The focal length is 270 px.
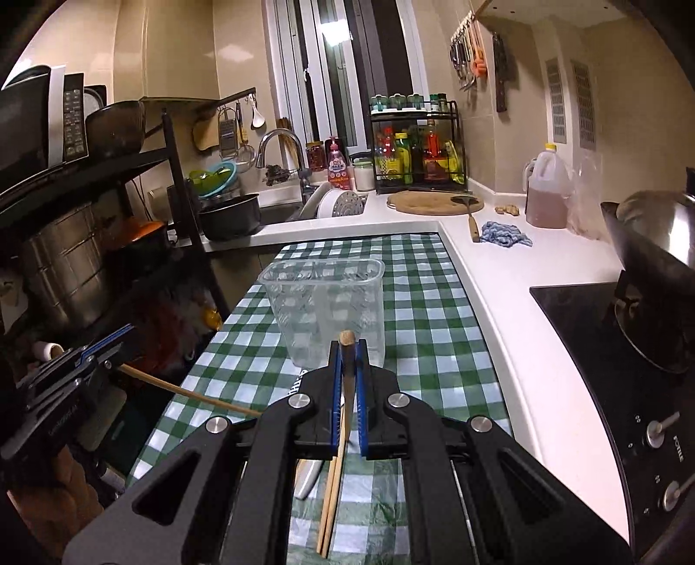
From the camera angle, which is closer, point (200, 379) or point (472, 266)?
point (200, 379)

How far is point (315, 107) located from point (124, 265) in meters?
1.162

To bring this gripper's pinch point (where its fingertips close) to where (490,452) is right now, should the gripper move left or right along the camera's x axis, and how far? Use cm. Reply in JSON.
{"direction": "right", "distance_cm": 3.7}

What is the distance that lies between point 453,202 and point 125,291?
1.087m

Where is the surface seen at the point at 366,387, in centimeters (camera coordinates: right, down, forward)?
(0.7, 3.6, 8.9)

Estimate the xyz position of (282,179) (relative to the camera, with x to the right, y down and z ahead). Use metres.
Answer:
(-0.297, -0.482, 1.137)

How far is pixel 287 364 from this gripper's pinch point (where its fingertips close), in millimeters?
295

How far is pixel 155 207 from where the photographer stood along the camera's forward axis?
95.9cm

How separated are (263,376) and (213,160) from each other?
137.4 centimetres

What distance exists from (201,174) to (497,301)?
1417 millimetres

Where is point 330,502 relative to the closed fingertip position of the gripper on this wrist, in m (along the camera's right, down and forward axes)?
(-0.018, 0.184, 0.074)

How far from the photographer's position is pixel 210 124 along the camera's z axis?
1.135 meters

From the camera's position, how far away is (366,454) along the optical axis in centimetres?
6.6

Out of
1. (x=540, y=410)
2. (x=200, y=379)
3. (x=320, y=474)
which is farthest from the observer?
(x=200, y=379)

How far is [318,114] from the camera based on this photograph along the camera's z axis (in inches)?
47.00

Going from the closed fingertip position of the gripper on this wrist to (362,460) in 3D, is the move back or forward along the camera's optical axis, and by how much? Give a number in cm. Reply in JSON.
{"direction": "forward", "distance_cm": 11.8}

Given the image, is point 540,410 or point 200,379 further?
point 200,379

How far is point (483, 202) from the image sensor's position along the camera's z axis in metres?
0.805

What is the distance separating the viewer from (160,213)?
0.993m

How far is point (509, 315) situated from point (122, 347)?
17.22 inches

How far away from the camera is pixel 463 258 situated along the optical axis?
1.648 ft

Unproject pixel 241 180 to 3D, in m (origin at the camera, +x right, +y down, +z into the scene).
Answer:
(-0.580, -0.569, 1.296)

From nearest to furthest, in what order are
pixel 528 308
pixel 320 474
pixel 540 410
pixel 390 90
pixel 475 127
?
pixel 540 410, pixel 320 474, pixel 528 308, pixel 475 127, pixel 390 90

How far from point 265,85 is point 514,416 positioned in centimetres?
153.9

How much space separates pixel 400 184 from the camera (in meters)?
1.086

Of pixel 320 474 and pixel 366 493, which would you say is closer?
pixel 366 493

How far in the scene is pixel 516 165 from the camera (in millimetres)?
683
